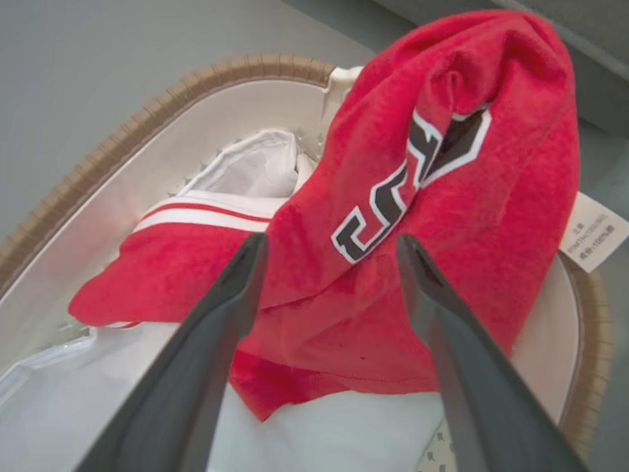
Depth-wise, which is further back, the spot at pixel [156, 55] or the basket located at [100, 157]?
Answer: spot at pixel [156, 55]
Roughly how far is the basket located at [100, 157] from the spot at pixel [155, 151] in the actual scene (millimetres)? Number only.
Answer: 29
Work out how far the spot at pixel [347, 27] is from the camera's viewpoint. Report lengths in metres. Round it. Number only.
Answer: 0.38
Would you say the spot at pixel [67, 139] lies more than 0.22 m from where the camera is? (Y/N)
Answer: Y
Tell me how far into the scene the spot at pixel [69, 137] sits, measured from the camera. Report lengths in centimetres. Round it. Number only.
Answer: 32
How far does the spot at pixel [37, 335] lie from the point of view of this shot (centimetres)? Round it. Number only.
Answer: 18
